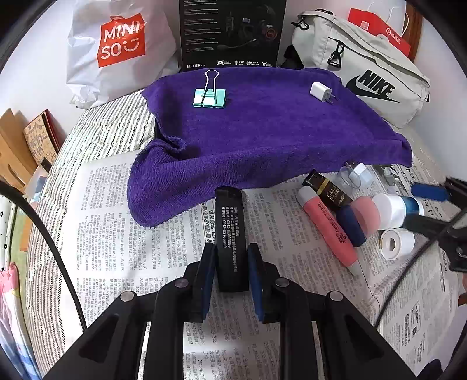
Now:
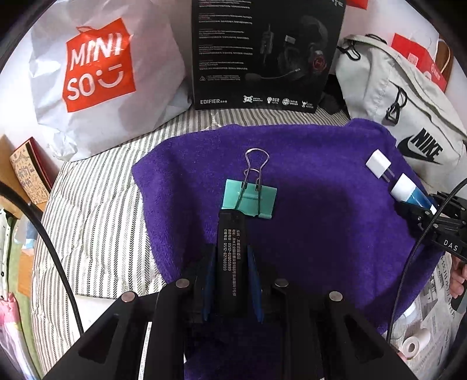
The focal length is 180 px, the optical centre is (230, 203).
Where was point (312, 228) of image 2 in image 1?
[252, 111]
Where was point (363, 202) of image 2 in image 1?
[301, 107]
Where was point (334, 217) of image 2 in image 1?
[271, 109]
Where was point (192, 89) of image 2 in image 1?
[181, 57]
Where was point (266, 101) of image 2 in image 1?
[234, 63]
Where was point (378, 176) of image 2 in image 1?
[321, 99]
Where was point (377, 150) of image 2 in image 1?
[318, 82]
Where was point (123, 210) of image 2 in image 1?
[132, 117]
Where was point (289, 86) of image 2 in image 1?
[250, 52]
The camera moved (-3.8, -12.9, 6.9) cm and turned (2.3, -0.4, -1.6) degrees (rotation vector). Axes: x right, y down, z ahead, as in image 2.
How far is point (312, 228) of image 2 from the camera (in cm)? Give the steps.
Match in image 1: (252, 111)
Lens distortion: too large to triangulate
Estimated depth ≈ 14.4 cm
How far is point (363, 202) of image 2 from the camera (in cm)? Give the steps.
Match in image 1: (301, 107)
Lens distortion: too large to triangulate
Estimated depth ≈ 16.1 cm
